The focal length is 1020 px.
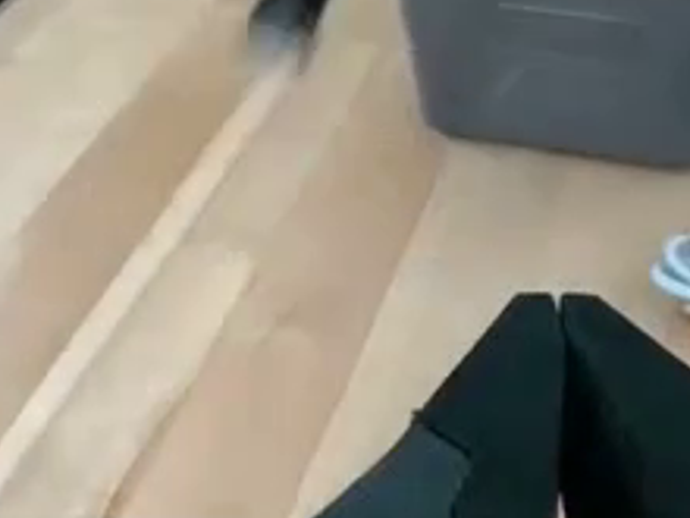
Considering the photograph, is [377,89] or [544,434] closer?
[544,434]

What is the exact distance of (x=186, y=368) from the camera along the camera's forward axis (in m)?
0.34

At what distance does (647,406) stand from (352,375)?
25.4cm

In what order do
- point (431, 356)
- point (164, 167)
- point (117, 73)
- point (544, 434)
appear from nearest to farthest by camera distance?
point (544, 434) < point (431, 356) < point (164, 167) < point (117, 73)

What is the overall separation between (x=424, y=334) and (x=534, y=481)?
0.27m

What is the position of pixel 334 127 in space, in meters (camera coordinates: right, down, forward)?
(-0.003, -0.054, 0.414)

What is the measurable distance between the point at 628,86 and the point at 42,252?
0.22 m

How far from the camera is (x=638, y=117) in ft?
1.19

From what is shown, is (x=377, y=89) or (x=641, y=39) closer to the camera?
(x=641, y=39)

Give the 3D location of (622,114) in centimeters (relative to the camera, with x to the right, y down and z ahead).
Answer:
(10.3, -5.3, 36.4)

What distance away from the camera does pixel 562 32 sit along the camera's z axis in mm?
346

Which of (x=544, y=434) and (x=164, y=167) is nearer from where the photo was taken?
(x=544, y=434)

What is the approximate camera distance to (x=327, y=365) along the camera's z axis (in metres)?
0.33

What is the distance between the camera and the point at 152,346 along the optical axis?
0.34 metres

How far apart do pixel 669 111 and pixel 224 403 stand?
0.608 feet

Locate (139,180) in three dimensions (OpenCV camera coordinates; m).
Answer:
(-0.078, -0.031, 0.401)

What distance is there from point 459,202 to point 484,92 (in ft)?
0.14

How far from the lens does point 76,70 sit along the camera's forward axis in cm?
45.5

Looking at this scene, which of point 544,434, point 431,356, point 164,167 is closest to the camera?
point 544,434

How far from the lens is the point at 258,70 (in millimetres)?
444

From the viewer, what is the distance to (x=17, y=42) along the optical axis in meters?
0.47

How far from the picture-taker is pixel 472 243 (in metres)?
0.36

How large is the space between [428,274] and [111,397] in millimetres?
110
